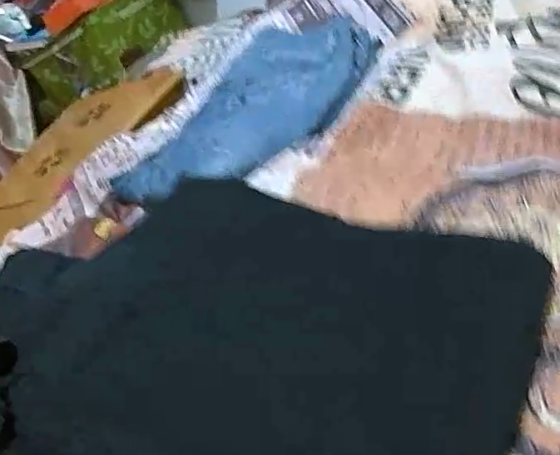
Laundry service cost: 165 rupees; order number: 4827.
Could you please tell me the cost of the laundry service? The laundry service costs 165 rupees.
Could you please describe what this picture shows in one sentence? A large dark garment lies in the foreground on a patterned cloth, with a blue piece of clothing, a yellowish-brown flat item and a green patterned item behind it.
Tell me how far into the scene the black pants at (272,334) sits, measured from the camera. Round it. ~0.23 meters
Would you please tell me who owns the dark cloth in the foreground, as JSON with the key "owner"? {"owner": "cannot tell from the photo"}
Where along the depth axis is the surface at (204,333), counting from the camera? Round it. ~0.24 meters
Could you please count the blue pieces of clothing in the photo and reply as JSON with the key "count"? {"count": 1}
